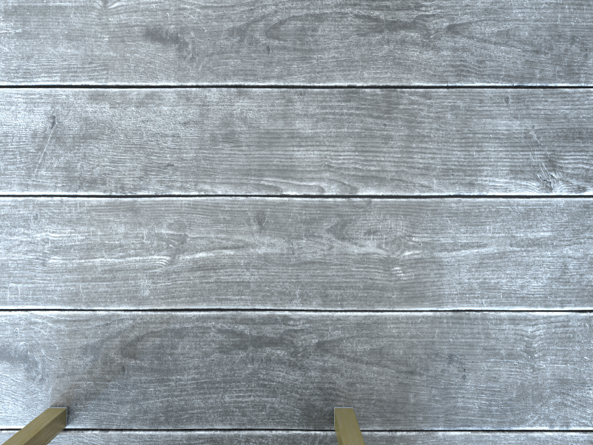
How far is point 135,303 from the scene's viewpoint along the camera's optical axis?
84 centimetres

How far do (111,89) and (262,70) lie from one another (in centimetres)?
24

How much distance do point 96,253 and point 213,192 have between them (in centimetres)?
20

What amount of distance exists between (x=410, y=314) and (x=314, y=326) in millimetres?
147

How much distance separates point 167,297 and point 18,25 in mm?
498

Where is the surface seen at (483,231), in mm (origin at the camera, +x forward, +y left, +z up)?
(843, -289, -13)

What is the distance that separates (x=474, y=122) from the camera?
0.84 metres

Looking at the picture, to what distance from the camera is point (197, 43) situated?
83 centimetres

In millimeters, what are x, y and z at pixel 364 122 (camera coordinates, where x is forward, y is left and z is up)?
(839, -107, 158)

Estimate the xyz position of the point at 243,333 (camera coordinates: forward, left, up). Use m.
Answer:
(0.84, 0.08, -0.17)

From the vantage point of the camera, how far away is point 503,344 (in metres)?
0.84

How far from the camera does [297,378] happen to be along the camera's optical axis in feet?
2.76

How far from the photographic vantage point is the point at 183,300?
33.0 inches

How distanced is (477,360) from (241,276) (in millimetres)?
375

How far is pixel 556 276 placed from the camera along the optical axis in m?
0.84

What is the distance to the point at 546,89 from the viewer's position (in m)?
0.84

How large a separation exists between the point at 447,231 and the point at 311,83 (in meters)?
0.31

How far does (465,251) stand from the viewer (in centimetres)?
84
